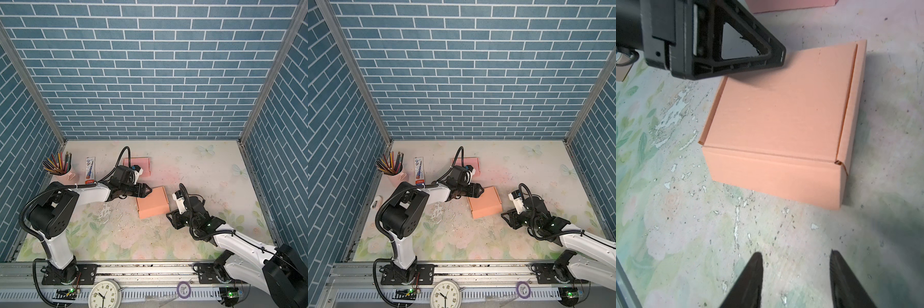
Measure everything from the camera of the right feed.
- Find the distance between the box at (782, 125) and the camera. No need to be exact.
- 15 cm
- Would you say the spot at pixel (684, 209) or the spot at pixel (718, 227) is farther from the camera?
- The spot at pixel (684, 209)
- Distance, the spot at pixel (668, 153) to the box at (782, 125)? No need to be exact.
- 23 cm
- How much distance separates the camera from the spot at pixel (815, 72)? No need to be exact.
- 15 cm
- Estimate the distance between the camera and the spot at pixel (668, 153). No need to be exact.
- 30 cm
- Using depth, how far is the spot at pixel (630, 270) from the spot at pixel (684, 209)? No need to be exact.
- 11 cm
